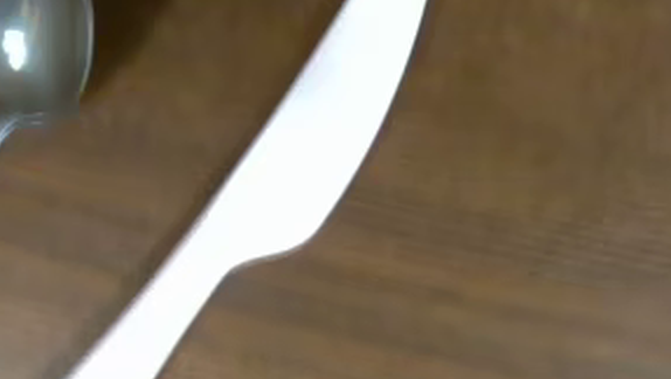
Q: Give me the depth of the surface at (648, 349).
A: Roughly 16.3 cm.
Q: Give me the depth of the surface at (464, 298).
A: Roughly 16.6 cm.
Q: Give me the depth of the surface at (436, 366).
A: Roughly 16.8 cm.
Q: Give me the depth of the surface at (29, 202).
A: Roughly 17.4 cm.
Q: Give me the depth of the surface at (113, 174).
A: Roughly 17.2 cm.
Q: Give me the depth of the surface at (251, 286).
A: Roughly 17.0 cm.
